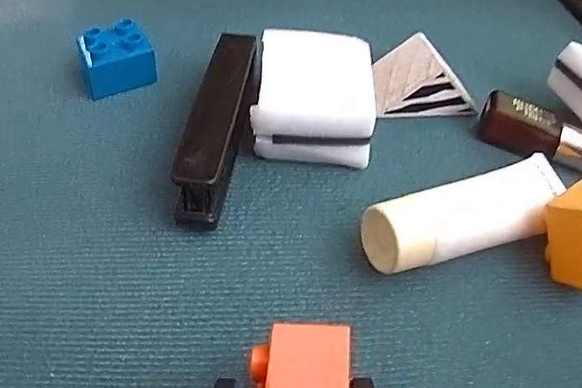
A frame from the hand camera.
Side to side, the width of the cream tube at pixel (500, 206) is about 25 mm.
Between the cream tube at pixel (500, 206) and the blue brick at pixel (115, 57), the one lying at greater depth is the blue brick.
The distance of the cream tube at pixel (500, 206) from the blue brick at pixel (115, 57) is about 169 mm.
